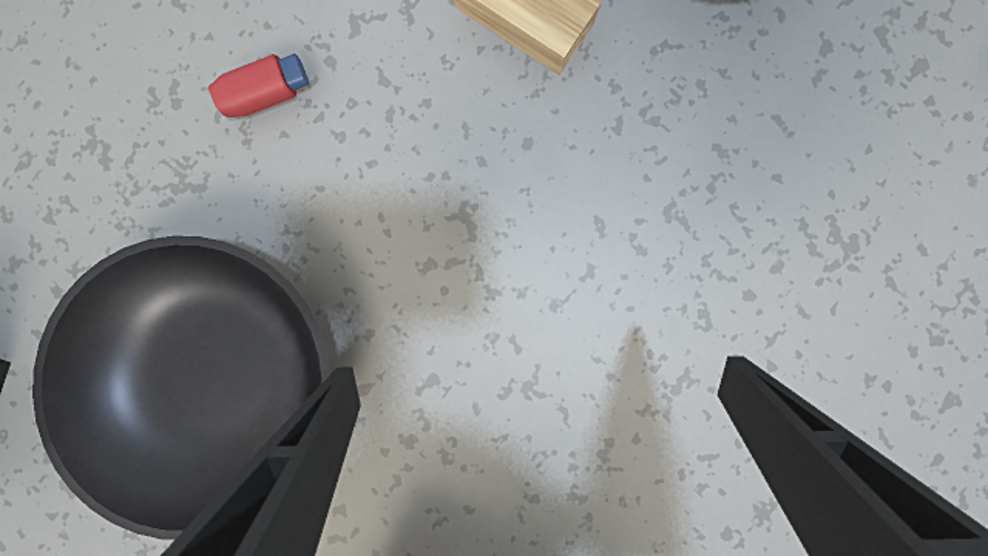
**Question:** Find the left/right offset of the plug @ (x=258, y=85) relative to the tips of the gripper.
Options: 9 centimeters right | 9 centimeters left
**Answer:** 9 centimeters left

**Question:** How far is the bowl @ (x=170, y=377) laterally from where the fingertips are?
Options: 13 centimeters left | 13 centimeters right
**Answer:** 13 centimeters left

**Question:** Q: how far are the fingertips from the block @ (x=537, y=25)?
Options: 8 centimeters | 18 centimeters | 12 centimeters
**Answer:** 12 centimeters

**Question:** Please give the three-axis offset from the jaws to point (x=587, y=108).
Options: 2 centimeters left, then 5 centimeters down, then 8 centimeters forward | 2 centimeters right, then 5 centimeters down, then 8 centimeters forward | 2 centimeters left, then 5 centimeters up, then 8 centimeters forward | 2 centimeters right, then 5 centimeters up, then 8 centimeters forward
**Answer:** 2 centimeters right, then 5 centimeters up, then 8 centimeters forward

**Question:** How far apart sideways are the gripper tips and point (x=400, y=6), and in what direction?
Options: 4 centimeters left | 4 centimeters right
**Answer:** 4 centimeters left

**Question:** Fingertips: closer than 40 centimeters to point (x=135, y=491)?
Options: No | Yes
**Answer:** Yes

